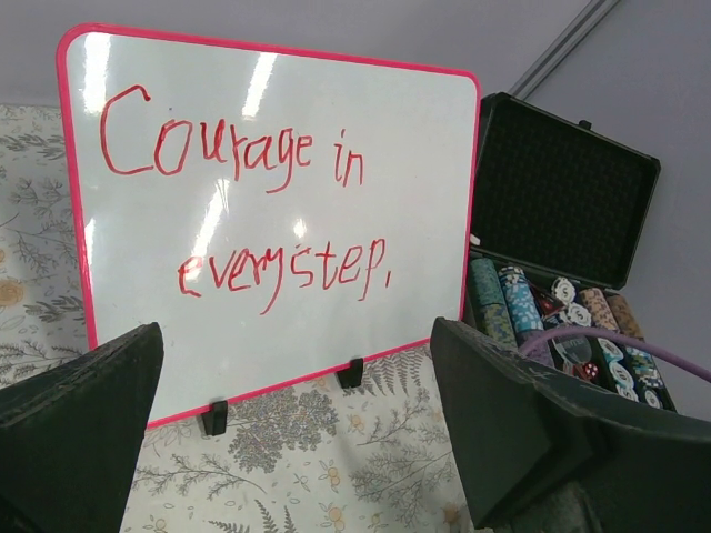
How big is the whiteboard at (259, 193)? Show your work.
Real size ≈ 29.8 cm
Endpoints: (243, 397), (271, 46)
Apparent size = sqrt((271 - 243)^2 + (397 - 46)^2) = 352 px
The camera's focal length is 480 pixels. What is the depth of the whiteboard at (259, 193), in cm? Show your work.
Distance from the camera = focal length * real size / apparent size = 480 * 29.8 / 352 = 40.6 cm
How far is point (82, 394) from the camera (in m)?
0.095
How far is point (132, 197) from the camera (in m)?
0.343
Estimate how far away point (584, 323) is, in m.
0.660
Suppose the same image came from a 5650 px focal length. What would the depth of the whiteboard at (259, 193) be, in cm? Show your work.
Distance from the camera = focal length * real size / apparent size = 5650 * 29.8 / 352 = 478.3 cm
